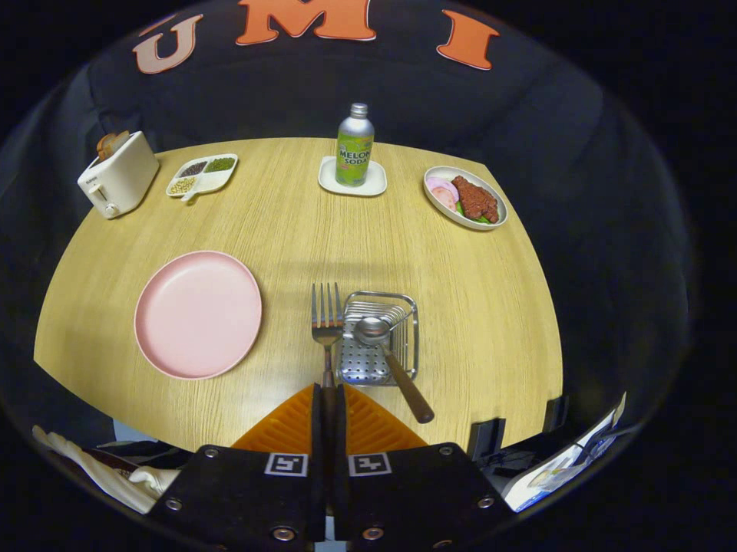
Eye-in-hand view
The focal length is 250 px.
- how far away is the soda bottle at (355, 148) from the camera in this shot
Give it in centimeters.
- 37.9 cm
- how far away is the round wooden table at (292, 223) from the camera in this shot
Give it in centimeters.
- 41.0 cm
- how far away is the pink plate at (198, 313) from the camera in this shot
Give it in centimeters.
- 29.2 cm
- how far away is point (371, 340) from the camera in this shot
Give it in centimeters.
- 29.7 cm
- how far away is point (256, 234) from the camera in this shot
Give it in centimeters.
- 38.7 cm
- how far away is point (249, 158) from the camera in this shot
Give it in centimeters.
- 50.4 cm
